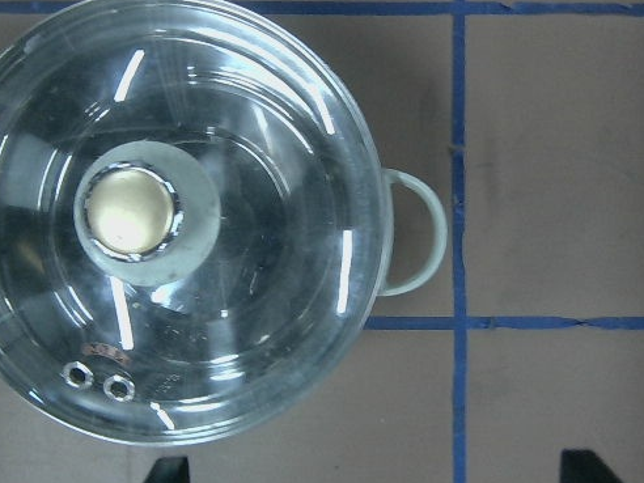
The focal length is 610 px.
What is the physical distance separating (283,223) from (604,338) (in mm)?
265

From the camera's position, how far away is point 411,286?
0.34m

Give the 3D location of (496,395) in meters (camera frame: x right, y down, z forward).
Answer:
(0.133, 0.117, 0.460)

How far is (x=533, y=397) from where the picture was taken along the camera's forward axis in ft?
1.51

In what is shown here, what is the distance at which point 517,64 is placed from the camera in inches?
18.14

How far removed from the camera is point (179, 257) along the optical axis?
29.1 centimetres

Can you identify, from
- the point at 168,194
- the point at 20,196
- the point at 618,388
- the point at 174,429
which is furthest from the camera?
the point at 618,388

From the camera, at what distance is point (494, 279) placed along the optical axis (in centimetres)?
46.1

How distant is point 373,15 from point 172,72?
17.1cm

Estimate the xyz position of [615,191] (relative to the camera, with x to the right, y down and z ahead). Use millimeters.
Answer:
(223, -38, 460)

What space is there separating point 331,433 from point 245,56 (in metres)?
0.28

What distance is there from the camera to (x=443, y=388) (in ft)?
1.51

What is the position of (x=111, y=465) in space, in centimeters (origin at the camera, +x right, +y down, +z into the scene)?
(-15.9, 17.0, 46.2)

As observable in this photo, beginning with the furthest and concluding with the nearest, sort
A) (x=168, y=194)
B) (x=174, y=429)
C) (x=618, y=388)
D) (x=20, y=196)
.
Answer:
1. (x=618, y=388)
2. (x=20, y=196)
3. (x=174, y=429)
4. (x=168, y=194)

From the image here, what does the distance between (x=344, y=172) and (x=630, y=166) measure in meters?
0.25

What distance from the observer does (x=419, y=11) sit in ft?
1.51

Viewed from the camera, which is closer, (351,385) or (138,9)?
(138,9)

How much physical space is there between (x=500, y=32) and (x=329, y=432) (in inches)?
13.00

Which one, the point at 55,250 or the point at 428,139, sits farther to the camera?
the point at 428,139

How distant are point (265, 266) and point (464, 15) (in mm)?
248

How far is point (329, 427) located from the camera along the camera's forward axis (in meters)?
0.46

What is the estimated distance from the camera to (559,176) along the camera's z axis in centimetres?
46.1
